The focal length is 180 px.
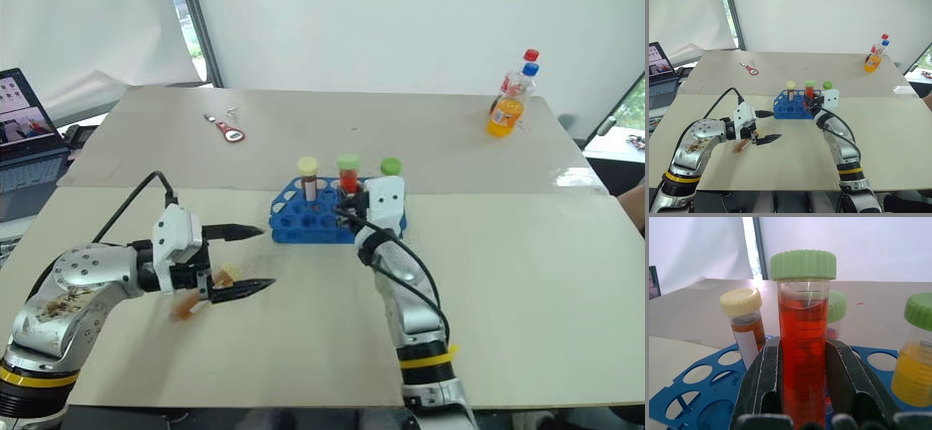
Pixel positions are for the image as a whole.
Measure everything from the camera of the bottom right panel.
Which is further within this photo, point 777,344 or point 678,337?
point 678,337

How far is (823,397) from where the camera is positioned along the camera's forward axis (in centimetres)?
9.8

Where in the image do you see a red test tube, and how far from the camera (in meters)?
(802, 363), 0.085 meters

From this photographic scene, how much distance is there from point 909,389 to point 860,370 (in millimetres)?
94

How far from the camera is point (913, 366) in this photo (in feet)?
0.393

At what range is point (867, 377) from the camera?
0.062m

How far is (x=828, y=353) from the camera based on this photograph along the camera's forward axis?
89 mm

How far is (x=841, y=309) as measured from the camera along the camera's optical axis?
0.122 meters

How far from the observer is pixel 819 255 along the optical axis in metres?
0.074

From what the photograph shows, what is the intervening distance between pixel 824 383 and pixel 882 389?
0.039 meters

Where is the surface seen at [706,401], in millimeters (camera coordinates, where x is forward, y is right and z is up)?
(131, -62, -59)

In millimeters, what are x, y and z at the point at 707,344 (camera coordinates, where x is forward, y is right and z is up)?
(310, -144, -38)

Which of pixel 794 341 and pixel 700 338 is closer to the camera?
pixel 794 341

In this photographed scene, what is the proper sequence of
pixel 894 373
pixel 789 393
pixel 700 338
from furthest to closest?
pixel 700 338, pixel 894 373, pixel 789 393

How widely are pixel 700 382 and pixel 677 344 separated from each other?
0.220 m

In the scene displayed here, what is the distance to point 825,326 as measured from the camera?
3.43 inches

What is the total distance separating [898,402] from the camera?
135 mm

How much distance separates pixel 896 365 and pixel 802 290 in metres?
0.110
